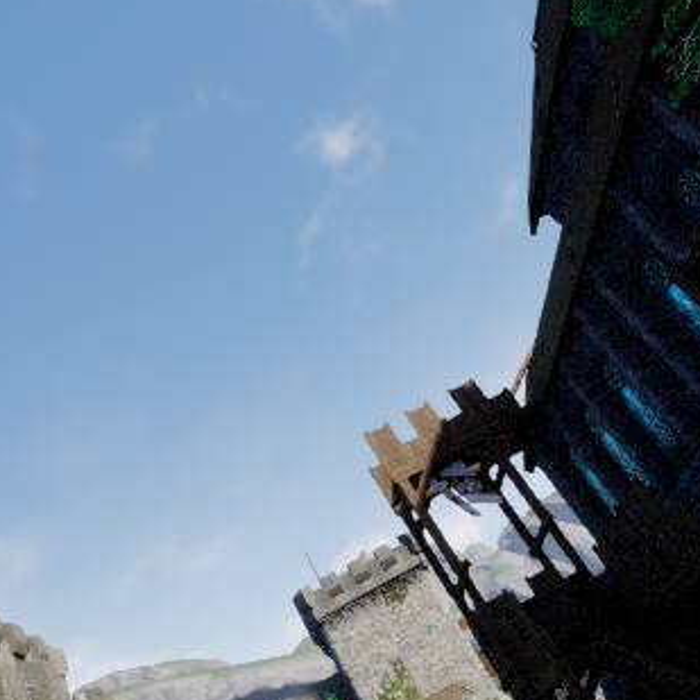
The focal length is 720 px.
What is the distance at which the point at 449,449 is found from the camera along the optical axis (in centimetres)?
2793

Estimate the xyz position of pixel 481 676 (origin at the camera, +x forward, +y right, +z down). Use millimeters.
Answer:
(53897, 10309, 25637)

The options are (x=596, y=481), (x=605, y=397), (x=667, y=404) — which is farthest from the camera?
(x=596, y=481)

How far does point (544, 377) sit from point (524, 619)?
11057mm

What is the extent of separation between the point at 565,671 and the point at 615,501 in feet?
34.4

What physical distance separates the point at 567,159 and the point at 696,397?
10323mm

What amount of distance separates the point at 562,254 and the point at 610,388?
497 centimetres

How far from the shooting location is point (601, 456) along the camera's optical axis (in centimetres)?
2699

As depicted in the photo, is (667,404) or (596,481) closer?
(667,404)

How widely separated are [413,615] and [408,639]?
2.05 m

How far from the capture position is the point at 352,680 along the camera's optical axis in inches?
2143

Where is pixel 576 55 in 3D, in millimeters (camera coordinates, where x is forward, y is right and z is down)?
(24412, 7313, -9243)

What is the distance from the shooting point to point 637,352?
22.3m

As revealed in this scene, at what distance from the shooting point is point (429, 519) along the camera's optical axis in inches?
1035

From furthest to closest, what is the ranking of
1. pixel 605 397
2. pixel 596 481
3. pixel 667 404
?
1. pixel 596 481
2. pixel 605 397
3. pixel 667 404

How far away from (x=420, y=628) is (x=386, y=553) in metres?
6.65

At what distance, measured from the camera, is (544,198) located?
2839 cm

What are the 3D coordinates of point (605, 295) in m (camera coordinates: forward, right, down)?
(21.91, 7.68, -1.47)

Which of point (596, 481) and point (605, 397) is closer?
point (605, 397)

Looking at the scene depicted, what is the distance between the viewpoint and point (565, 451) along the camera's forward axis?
97.2 ft

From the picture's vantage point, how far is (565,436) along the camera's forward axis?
92.2 feet

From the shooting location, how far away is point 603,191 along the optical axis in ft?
65.3
